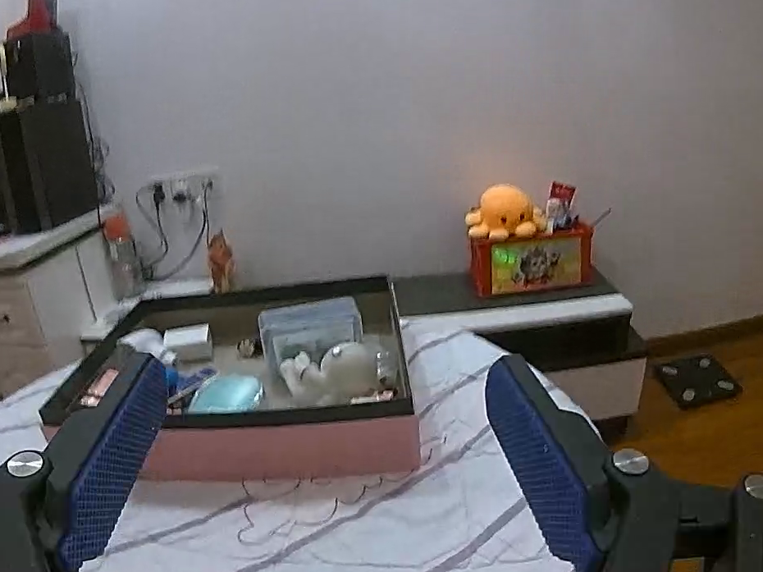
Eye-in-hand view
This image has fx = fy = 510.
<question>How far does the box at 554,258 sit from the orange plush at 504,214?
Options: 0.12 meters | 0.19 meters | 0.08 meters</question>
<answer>0.19 meters</answer>
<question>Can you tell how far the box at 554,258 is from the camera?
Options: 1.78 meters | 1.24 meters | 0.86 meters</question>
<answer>1.24 meters</answer>
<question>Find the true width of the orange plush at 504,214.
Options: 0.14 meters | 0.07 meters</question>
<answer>0.14 meters</answer>
